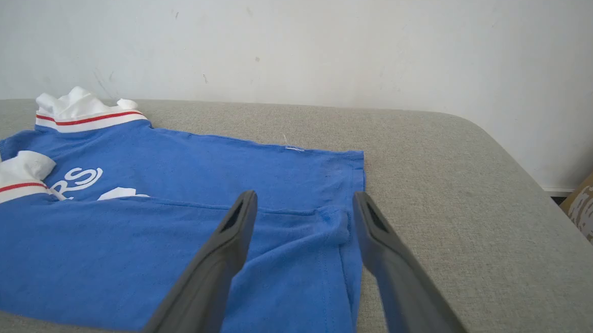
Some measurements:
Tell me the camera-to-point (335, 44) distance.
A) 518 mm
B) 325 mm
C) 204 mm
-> A)
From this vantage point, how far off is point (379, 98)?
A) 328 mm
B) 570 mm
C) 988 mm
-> B)
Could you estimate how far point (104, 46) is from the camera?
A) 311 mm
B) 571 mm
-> B)
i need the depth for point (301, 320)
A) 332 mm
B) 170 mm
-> B)
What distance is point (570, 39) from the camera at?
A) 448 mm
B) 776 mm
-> A)
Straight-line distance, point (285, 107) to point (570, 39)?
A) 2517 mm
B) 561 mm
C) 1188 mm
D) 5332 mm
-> B)
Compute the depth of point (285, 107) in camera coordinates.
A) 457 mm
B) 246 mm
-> A)
